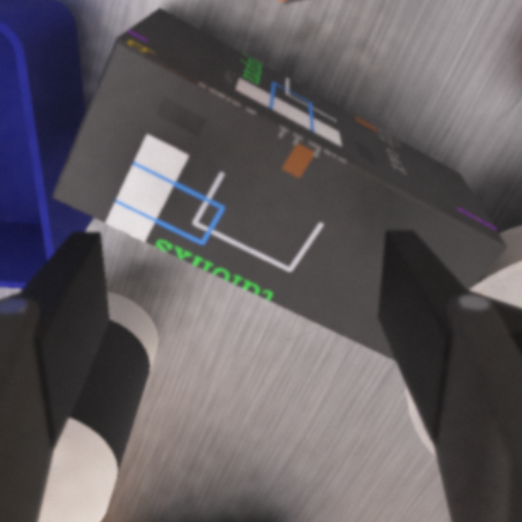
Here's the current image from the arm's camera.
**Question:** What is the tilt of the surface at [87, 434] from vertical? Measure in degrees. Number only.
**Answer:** 1

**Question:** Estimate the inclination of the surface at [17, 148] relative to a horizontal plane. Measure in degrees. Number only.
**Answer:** 0

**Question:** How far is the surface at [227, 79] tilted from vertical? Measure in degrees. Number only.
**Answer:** 0

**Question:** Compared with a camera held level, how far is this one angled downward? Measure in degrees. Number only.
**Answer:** 58

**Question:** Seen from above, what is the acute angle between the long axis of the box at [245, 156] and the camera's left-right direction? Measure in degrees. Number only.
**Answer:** 28

